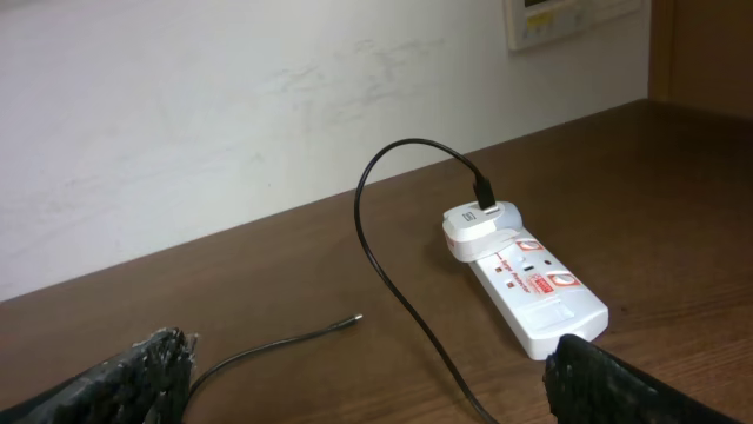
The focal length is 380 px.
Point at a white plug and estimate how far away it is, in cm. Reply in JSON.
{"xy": [482, 231], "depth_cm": 34.5}
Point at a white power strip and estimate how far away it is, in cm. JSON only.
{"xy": [550, 306], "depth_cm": 28.6}
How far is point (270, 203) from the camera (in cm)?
62.2
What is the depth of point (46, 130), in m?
0.524
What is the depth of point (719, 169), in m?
0.422
